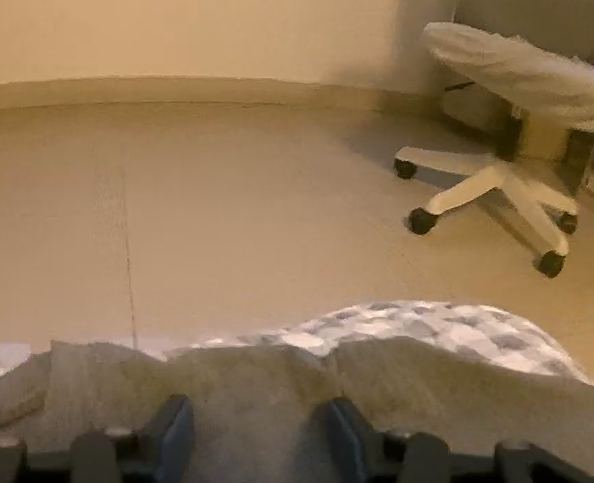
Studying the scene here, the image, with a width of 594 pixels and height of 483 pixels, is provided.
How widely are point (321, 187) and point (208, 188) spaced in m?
0.27

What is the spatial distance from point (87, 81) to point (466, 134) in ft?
4.37

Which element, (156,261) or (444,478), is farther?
(156,261)

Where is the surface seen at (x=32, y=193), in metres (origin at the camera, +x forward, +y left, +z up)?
(0.998, 0.556, 0.111)

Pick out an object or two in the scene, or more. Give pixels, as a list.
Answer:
- checked cover (437, 320)

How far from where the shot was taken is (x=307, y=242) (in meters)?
0.98

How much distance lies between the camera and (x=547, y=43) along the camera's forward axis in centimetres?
113.5

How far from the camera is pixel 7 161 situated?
111.6cm

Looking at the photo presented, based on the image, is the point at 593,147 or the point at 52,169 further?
the point at 593,147

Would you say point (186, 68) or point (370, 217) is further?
point (186, 68)

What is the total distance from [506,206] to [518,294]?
1.440ft

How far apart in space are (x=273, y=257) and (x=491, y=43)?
1.973 ft

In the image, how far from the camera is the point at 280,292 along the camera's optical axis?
83.1 centimetres

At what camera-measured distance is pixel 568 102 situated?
891 mm

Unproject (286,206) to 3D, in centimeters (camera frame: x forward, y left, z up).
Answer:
(109.2, 2.1, 7.3)

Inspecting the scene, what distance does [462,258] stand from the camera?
1.03 m

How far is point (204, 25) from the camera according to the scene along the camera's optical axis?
5.144ft

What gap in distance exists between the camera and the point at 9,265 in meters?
0.78
